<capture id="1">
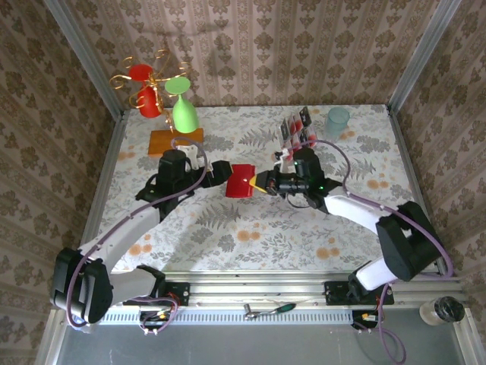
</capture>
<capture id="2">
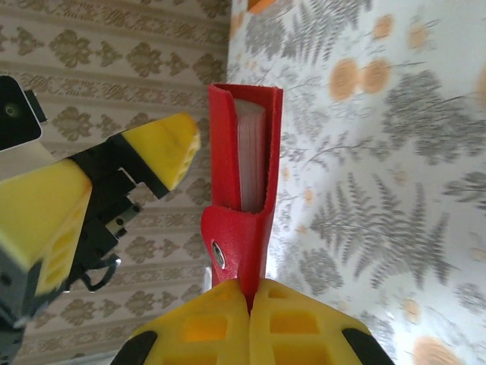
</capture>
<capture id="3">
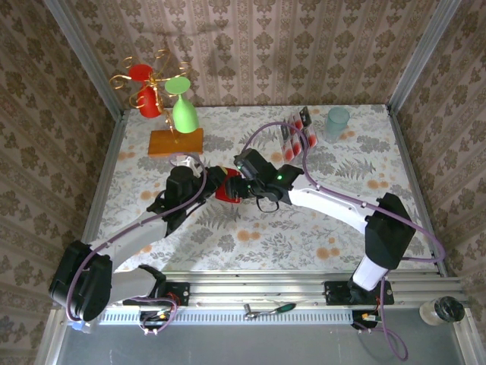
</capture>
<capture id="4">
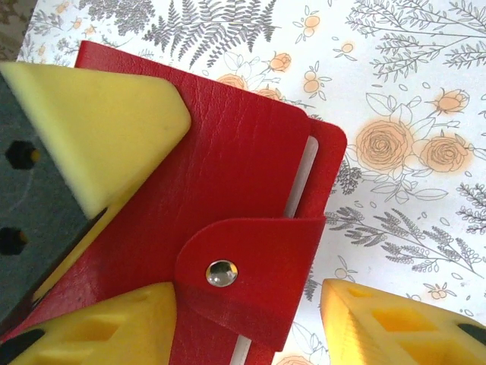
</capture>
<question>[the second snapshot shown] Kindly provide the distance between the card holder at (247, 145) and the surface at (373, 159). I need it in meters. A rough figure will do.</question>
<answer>0.21</answer>
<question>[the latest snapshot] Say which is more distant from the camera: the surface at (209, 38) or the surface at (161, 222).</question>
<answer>surface at (209, 38)</answer>
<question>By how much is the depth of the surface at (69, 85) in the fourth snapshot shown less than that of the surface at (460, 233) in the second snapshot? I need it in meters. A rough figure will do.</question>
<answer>0.13</answer>
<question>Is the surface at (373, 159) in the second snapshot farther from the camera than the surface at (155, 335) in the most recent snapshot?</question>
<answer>yes</answer>
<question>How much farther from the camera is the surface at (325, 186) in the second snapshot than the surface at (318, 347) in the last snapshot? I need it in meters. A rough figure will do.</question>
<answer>0.09</answer>
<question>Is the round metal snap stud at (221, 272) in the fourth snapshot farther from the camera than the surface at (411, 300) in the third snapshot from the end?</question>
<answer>no</answer>
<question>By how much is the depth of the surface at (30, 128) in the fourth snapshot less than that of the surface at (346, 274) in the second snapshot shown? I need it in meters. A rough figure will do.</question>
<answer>0.23</answer>
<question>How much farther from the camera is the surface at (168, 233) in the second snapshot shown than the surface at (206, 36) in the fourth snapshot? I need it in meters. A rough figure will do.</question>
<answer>0.41</answer>
